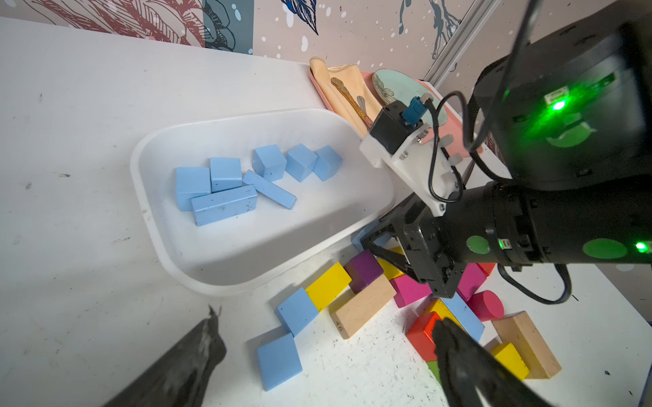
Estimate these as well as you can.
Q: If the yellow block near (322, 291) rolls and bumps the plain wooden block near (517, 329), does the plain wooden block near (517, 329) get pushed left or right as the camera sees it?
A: right
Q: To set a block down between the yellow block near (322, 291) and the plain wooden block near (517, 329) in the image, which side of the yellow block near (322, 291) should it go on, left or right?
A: right
